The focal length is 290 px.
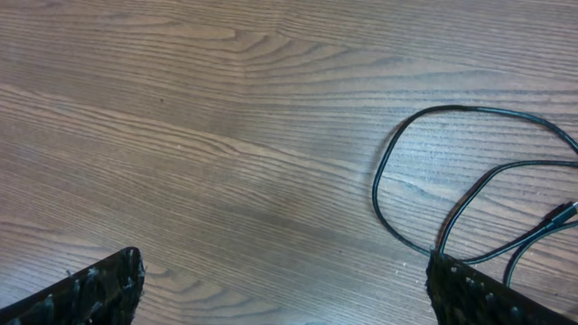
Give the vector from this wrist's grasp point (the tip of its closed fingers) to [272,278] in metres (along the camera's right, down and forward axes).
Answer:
(-0.018, 0.089, 0.216)

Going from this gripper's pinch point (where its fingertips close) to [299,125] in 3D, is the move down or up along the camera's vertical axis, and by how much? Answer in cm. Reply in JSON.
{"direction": "up", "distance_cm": 7.4}

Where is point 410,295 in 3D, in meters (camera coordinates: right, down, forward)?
(0.118, 0.130, 0.285)

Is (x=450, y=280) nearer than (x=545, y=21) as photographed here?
Yes

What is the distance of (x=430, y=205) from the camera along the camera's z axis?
287 millimetres

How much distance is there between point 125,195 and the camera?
13.77 inches

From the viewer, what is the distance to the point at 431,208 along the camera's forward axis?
0.942 ft

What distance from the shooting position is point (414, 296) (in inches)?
11.20

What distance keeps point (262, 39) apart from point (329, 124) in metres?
0.12

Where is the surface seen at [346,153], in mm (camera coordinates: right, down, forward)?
(59, -10, 305)

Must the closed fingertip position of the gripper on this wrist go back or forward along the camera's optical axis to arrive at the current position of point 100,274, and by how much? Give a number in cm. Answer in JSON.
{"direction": "back", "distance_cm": 2.1}

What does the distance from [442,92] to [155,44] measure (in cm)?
33.1

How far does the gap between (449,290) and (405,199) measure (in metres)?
0.22

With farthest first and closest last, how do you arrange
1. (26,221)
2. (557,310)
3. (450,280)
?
(26,221) → (557,310) → (450,280)

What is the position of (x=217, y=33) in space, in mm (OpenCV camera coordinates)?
(-85, -151, 342)

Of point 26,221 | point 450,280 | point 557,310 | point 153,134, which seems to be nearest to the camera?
point 450,280

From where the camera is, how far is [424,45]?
298 mm

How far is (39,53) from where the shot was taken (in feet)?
1.27

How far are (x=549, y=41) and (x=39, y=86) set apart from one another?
0.59m

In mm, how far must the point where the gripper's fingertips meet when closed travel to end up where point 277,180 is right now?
222

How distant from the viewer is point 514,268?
0.886 ft

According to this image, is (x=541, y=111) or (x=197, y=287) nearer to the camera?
(x=541, y=111)

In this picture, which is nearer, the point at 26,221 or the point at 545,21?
the point at 545,21

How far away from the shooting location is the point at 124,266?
0.278 ft

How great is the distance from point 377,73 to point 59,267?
44.2cm

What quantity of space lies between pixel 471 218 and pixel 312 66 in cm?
22.1

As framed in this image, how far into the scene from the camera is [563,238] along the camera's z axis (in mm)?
265
